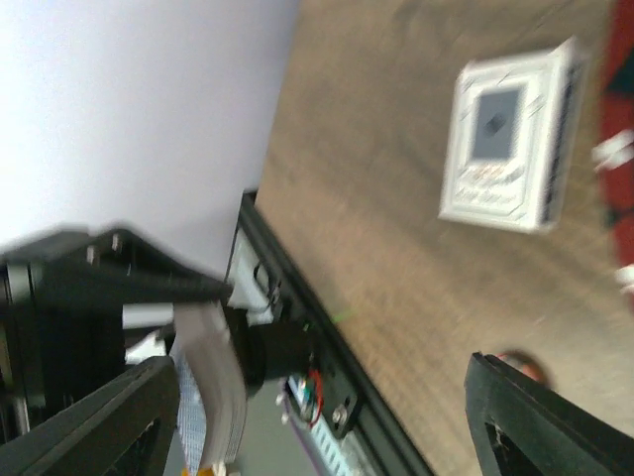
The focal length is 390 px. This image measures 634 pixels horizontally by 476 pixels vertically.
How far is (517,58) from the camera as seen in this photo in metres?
0.206

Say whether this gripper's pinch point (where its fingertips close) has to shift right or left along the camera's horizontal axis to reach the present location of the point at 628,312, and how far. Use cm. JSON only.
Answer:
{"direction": "right", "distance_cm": 14.4}

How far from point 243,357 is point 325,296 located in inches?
4.20

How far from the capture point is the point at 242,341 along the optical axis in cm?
37.2

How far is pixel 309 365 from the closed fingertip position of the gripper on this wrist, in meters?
0.331

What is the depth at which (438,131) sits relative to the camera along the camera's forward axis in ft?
0.913

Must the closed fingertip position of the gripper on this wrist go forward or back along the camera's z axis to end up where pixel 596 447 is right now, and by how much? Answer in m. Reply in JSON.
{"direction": "back", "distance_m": 0.041}

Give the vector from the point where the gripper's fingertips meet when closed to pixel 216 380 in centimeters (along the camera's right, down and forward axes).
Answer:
(-4.0, 2.1, 5.4)

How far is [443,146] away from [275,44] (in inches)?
14.44

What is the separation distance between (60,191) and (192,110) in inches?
8.27

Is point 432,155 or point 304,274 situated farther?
point 304,274

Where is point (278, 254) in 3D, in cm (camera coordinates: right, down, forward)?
(-4.8, 2.2, 51.3)

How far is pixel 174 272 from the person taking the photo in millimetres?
197

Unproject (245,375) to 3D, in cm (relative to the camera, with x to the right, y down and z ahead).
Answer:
(-6.6, 12.9, 36.2)

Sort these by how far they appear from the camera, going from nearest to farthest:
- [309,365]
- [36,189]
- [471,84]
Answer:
[471,84]
[309,365]
[36,189]

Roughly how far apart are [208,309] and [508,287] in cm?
17.3

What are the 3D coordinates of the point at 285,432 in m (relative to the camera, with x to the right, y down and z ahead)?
(-0.038, 0.250, 0.493)

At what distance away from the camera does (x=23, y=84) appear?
0.443 meters

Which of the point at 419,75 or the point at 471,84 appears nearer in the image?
the point at 471,84

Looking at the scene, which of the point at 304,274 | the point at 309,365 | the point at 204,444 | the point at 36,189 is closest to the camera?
the point at 204,444

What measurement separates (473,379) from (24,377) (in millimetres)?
181

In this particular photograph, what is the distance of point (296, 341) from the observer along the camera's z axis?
0.403 meters

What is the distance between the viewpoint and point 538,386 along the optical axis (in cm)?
7.2

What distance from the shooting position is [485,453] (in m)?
0.083

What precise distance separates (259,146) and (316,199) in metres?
0.227

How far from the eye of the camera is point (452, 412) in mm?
266

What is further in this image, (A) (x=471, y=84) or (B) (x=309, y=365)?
(B) (x=309, y=365)
